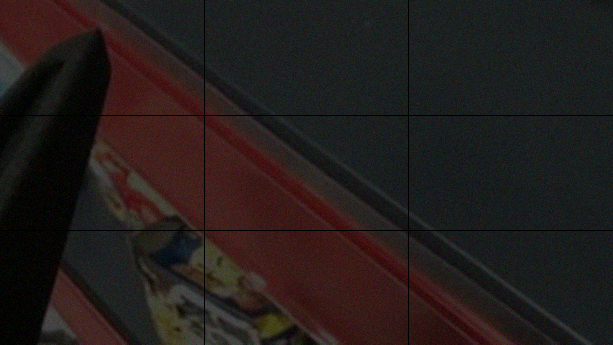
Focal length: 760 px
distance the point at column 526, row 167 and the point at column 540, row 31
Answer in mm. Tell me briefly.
approx 55mm
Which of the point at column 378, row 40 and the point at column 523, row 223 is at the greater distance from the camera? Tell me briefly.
That's the point at column 378, row 40.
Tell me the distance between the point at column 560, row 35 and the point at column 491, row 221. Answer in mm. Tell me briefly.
About 74mm, straight-line.
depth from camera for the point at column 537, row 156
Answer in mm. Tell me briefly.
The point at column 537, row 156 sits about 194mm away.
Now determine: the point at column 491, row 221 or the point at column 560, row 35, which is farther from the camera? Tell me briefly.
The point at column 560, row 35, by depth.
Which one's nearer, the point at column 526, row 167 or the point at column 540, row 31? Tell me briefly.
The point at column 526, row 167 is closer.
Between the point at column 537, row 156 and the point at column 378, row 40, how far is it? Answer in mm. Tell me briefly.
Estimated: 63mm.
